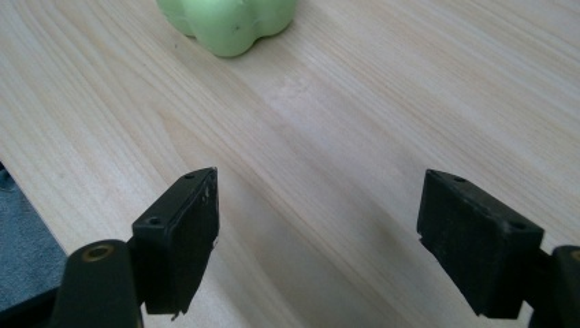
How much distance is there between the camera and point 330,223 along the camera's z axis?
0.406 feet

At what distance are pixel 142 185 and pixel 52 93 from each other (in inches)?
2.79

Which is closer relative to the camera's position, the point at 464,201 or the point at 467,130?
the point at 464,201

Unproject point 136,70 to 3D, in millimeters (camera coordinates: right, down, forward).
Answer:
(-78, -47, 150)

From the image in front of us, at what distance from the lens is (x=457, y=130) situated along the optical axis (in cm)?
13.4

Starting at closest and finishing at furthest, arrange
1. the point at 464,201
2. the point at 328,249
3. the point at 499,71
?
the point at 464,201 → the point at 328,249 → the point at 499,71

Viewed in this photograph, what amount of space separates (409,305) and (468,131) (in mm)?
80

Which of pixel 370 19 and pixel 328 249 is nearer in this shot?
pixel 328 249

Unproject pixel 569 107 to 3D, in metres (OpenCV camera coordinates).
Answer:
(0.128, -0.026, 0.135)

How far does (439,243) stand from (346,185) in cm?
4.9

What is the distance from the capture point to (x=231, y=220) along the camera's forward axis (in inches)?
4.95

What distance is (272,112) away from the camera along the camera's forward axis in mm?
139

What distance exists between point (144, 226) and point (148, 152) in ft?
0.274

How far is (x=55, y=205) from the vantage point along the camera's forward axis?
0.432ft

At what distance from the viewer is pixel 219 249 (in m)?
0.123

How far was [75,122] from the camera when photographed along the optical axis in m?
0.143

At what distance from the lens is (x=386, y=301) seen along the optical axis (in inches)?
4.50

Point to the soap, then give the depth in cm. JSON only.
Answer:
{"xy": [229, 21], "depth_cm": 12.2}
